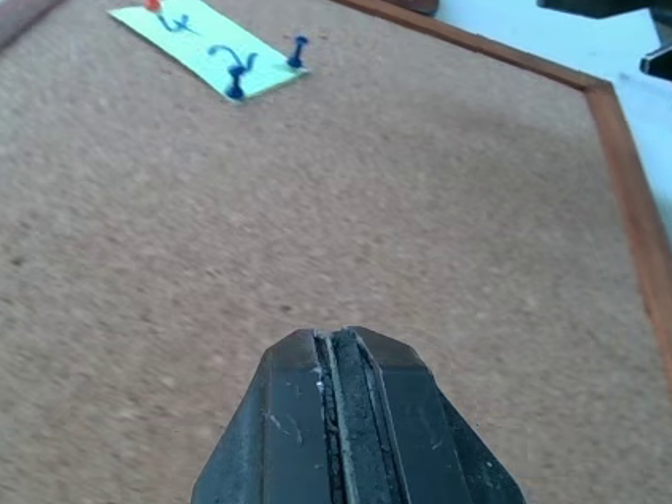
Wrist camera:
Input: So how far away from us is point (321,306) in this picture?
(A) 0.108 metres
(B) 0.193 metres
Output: B
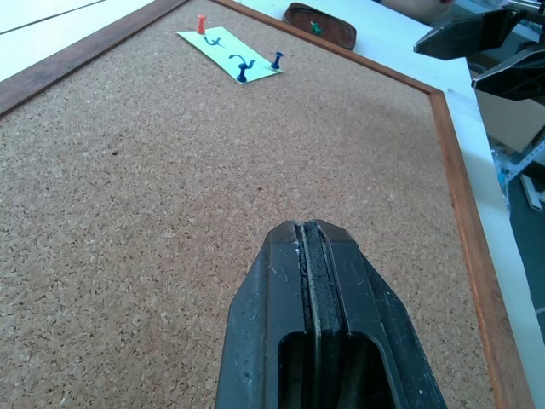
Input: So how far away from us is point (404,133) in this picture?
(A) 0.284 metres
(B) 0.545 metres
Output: A
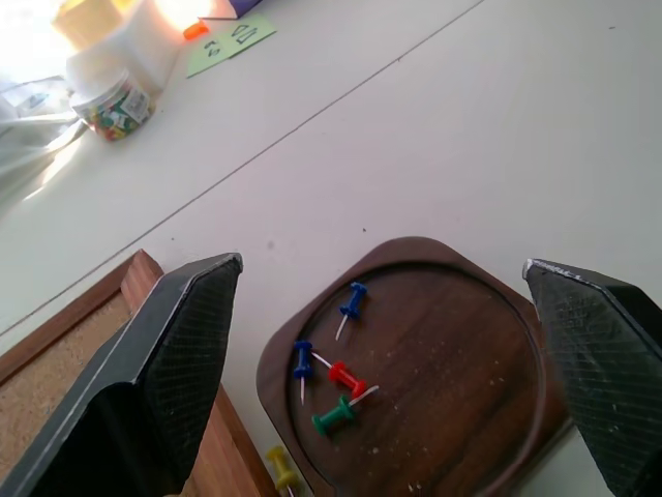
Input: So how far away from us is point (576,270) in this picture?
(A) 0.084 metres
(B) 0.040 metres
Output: A
